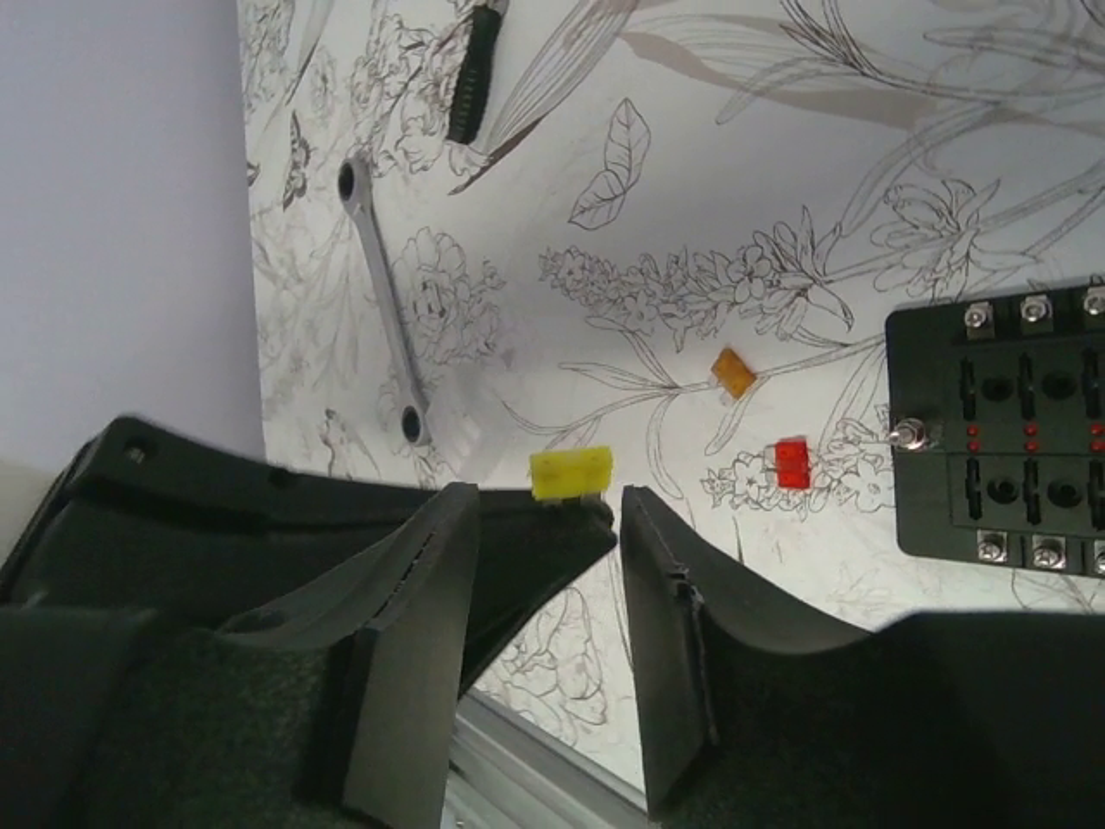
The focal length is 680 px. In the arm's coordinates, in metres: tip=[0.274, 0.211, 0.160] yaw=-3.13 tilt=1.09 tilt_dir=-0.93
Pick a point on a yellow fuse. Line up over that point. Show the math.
Yellow fuse: pixel (574, 474)
Going straight down, the gripper lands at: (598, 489)
Offset right in the image ≈ -0.003 m
Offset up in the image ≈ 0.003 m
Image right, in the arm's axes = (cos(yaw), sin(yaw)) = (cos(-3.13), sin(-3.13)) = (-1.000, -0.012)
Image up, in the arm's axes = (-sin(yaw), cos(yaw)) = (0.012, -1.000)
Move = offset right · image right + offset up · image up = -0.003 · (-1.000, -0.012) + 0.003 · (0.012, -1.000) = (0.003, -0.003) m
Target = tip + move = (0.274, 0.211) + (0.003, -0.003) = (0.277, 0.208) m
Distance to move = √(0.003² + (-0.003)²) = 0.004 m
Lined up before the move (within 0.02 m)? 0.004 < 0.02, so yes
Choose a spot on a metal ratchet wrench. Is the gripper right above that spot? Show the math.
Metal ratchet wrench: pixel (354, 177)
Going straight down, the gripper lands at: (598, 489)
Offset right in the image ≈ -0.382 m
Offset up in the image ≈ 0.174 m
Image right, in the arm's axes = (cos(yaw), sin(yaw)) = (cos(-3.13), sin(-3.13)) = (-1.000, -0.012)
Image up, in the arm's axes = (-sin(yaw), cos(yaw)) = (0.012, -1.000)
Move = offset right · image right + offset up · image up = -0.382 · (-1.000, -0.012) + 0.174 · (0.012, -1.000) = (0.384, -0.169) m
Target = tip + move = (0.274, 0.211) + (0.384, -0.169) = (0.658, 0.042) m
Distance to move = √(0.384² + (-0.169)²) = 0.420 m
Lined up (within 0.02 m)? 0.420 ≥ 0.02, so no
